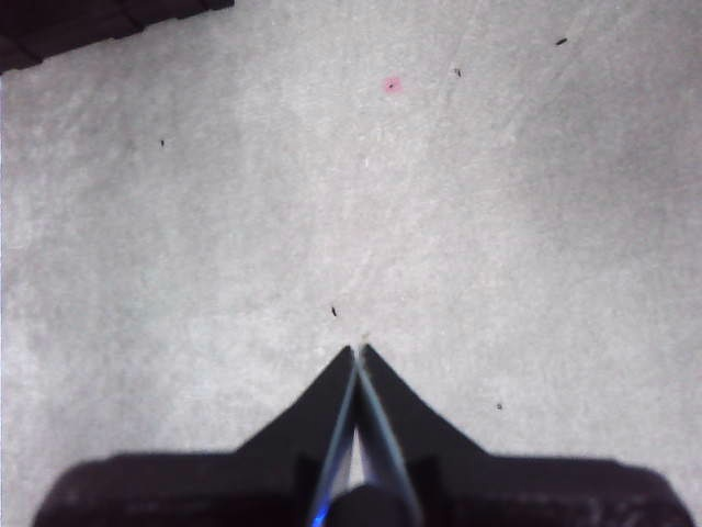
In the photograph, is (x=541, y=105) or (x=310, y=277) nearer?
(x=541, y=105)

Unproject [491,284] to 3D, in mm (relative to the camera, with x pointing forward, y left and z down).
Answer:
(258, -69, 12)

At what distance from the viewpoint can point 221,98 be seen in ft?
1.038

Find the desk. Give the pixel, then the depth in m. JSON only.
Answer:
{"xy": [493, 219], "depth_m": 0.259}

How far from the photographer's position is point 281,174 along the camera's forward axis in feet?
0.987

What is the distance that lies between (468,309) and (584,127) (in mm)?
107

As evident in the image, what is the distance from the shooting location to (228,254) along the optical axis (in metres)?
0.311

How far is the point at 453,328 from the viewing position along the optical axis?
26.4 centimetres

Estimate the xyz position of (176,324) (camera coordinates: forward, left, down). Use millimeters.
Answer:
(322, 119, 41)

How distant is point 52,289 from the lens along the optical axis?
1.175 feet

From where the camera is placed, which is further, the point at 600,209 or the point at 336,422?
the point at 600,209

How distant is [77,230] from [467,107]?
0.279m

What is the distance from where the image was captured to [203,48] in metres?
0.322

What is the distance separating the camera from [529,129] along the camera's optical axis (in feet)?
0.835

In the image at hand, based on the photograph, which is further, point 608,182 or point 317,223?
point 317,223

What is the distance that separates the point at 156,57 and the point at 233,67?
0.062m

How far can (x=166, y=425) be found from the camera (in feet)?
1.055

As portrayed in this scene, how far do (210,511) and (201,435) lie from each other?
28.5 centimetres
